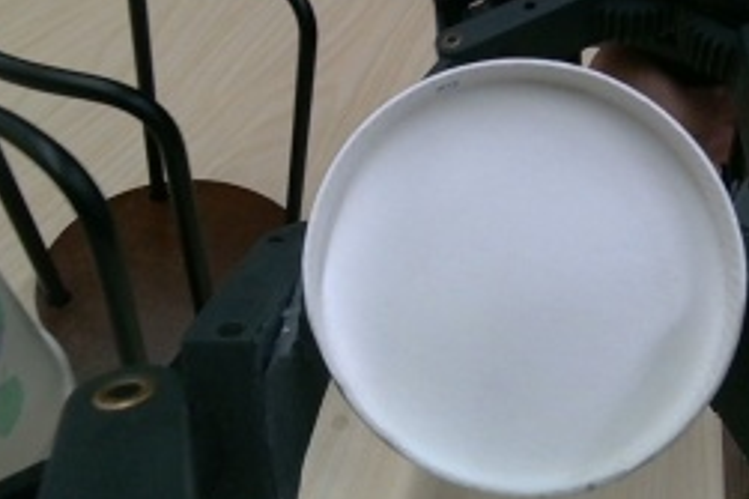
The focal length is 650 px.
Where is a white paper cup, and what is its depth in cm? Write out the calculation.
Position in the image: (523, 261)
Endpoints: (369, 120), (679, 430)
Size in the image = √((679 - 369)² + (430 - 120)²) = 438 px
True size ≈ 5.3 cm
Distance from the camera = focal length · true size / size in the image = 650 · 5.3 / 438 = 7.9 cm
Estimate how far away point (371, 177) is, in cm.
8.4
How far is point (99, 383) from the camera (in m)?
0.067
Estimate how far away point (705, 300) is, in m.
0.079
